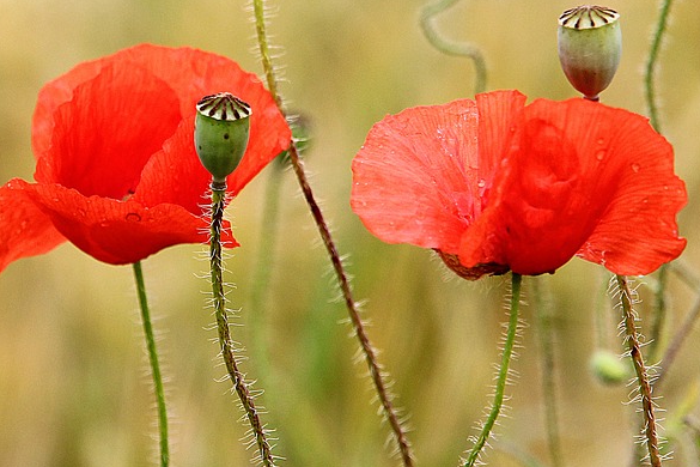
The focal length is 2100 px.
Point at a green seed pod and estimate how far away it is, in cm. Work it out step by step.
Location: (590, 48)
Opposite edges: (589, 6), (591, 99)
Size in pixels = √((591 - 589)² + (99 - 6)²) = 93 px
Physical size ≈ 1.7 cm
Distance from the camera = focal length · physical size / size in pixels = 2100 · 1.7 / 93 = 38.4 cm
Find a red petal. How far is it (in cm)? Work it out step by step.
Location: (584, 192)
Opposite edges: (486, 206), (679, 180)
Size in pixels = √((679 - 486)² + (206 - 180)²) = 195 px
Physical size ≈ 3.4 cm
Distance from the camera = focal length · physical size / size in pixels = 2100 · 3.4 / 195 = 36.6 cm
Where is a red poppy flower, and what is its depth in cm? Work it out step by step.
Location: (523, 186)
Opposite edges: (351, 170), (685, 198)
Size in pixels = √((685 - 351)² + (198 - 170)²) = 335 px
Physical size ≈ 6.0 cm
Distance from the camera = focal length · physical size / size in pixels = 2100 · 6.0 / 335 = 37.6 cm
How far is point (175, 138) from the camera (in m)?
0.40
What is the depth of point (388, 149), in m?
0.39
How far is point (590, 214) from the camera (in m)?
0.38
